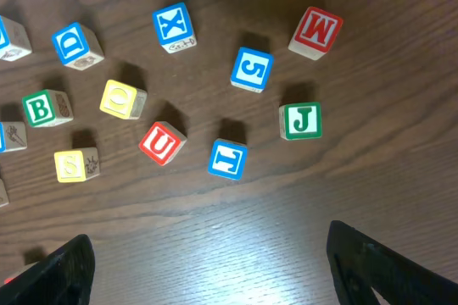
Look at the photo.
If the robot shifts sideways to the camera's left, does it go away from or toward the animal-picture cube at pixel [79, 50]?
Toward
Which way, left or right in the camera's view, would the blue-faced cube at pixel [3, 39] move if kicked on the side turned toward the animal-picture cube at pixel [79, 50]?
Left
